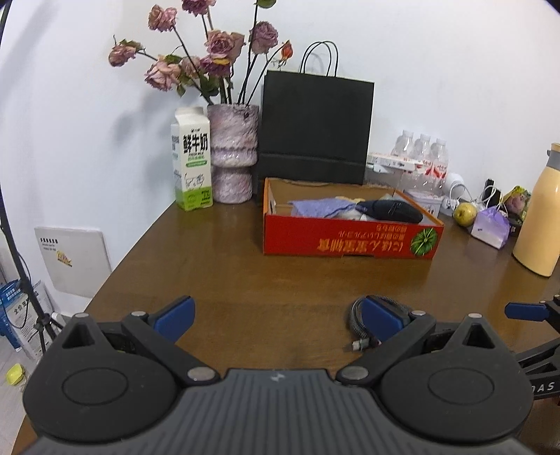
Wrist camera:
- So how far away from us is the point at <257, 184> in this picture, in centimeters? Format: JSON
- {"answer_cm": 61}
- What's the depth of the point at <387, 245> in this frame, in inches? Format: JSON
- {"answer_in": 16}
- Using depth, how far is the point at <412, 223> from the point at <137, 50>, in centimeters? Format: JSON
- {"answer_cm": 66}
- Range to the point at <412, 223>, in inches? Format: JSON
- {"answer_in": 16}
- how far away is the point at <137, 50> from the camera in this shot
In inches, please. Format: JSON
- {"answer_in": 16}
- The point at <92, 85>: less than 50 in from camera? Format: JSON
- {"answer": true}
